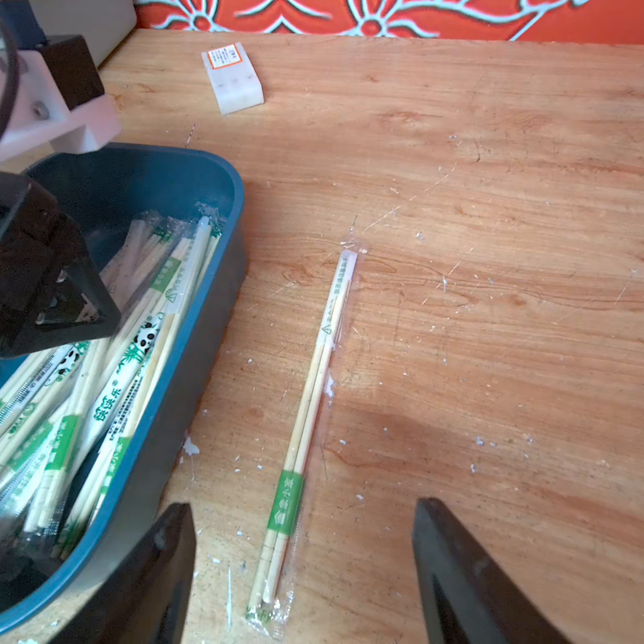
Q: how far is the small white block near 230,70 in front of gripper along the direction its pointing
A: 39.4 centimeters forward.
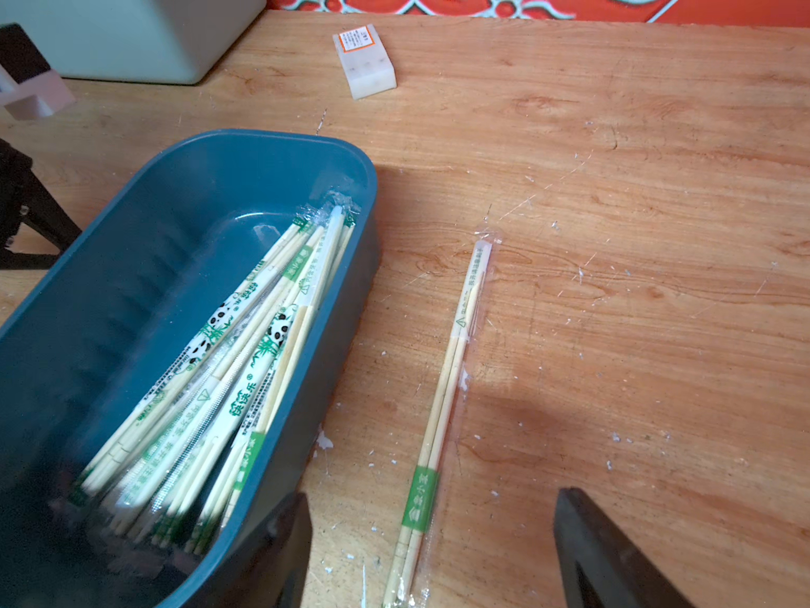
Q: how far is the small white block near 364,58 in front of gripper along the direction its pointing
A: 38.0 centimeters forward.
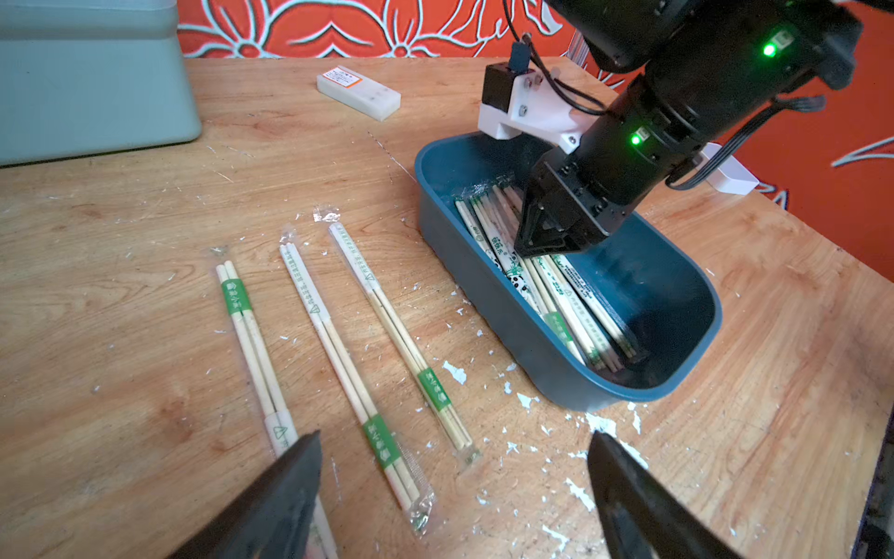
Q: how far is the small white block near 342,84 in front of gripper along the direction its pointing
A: 39.2 centimeters forward.
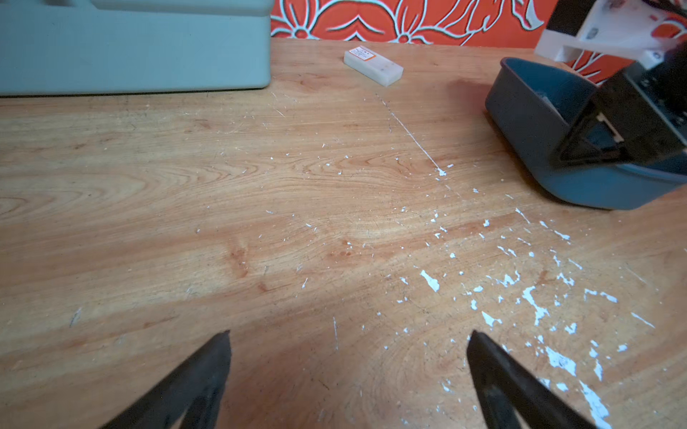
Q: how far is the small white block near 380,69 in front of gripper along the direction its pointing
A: 39.0 centimeters forward.
